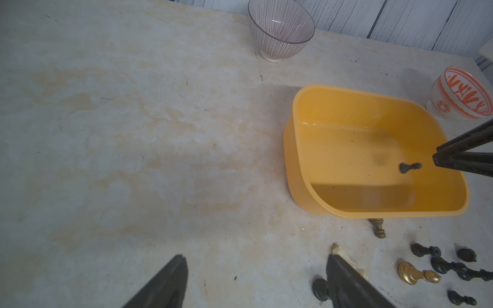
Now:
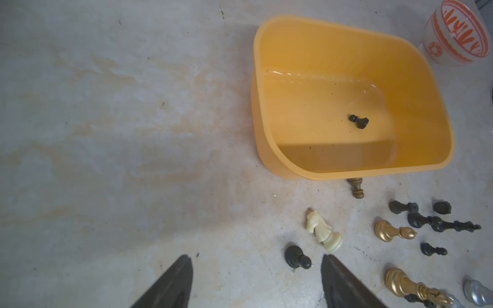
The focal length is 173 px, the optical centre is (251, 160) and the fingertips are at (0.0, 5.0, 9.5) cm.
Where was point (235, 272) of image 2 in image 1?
[267, 299]
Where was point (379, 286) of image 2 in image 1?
out of view
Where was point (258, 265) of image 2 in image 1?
[288, 295]
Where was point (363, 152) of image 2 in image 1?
[382, 194]
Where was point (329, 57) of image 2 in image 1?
[349, 113]
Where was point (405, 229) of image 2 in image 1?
[429, 272]
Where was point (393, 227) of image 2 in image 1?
[417, 270]
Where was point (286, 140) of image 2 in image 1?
[315, 179]
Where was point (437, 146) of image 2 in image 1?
[453, 193]
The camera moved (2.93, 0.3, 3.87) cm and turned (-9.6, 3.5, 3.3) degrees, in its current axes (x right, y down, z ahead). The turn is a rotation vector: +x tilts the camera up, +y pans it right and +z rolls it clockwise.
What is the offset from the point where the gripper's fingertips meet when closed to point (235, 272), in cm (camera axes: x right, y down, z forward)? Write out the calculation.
In image 1: (267, 299)
Lens distortion: small
With the camera's turn undone = (267, 299) rotated by (9.6, -3.5, -3.3) degrees = (262, 255)
Disparity in x = 262 − 235 = 27 px
Pixels from centre = 262 − 251 = 11 px
Depth = (focal length × move right − pixels from centre × move ahead) / disparity = (173 × 2.93 − 11 × 3.87) / 27 = (506.89 − 42.57) / 27 = 464.32 / 27 = 17.2 cm
Right of the camera ≈ -1.6 cm
Down from the camera ≈ 10.4 cm
From the fingertips = (right, down, depth) − fingertips = (-1.6, 10.4, 17.2) − (0.0, 5.0, 9.5) = (-1.6, 5.4, 7.7) cm
Would closing now pinch that exact spot? no
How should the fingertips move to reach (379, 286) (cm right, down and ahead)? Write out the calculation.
In image 1: out of view, so can't triangulate
Depth ≈ 20.9 cm
Right of the camera ≈ 15.6 cm
Down from the camera ≈ 14.2 cm
From the fingertips = (right, down, depth) − fingertips = (15.6, 14.2, 20.9) − (0.0, 5.0, 9.5) = (15.6, 9.2, 11.4) cm
Would closing now pinch that exact spot? no
